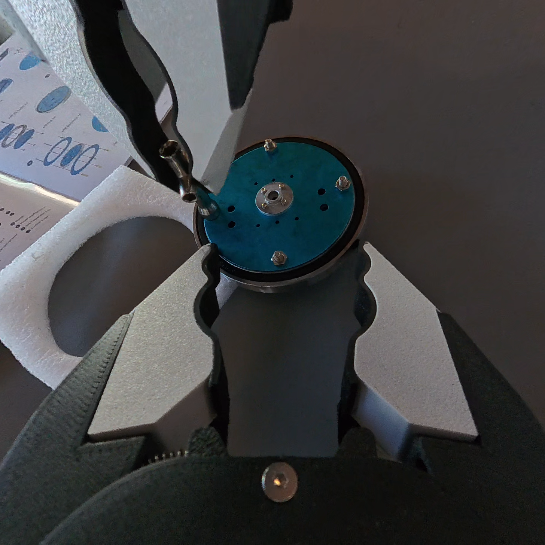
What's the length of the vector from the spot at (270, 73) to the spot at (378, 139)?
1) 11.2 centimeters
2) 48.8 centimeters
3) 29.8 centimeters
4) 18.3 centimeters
1
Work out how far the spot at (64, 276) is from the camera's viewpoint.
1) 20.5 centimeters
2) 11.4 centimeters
1
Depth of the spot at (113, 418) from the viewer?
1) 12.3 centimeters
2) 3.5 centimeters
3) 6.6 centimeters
3
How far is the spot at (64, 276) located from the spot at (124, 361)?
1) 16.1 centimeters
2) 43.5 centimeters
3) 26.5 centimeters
1
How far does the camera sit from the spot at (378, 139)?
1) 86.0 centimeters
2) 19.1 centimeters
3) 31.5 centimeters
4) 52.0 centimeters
2
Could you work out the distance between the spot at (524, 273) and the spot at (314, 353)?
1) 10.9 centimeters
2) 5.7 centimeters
1
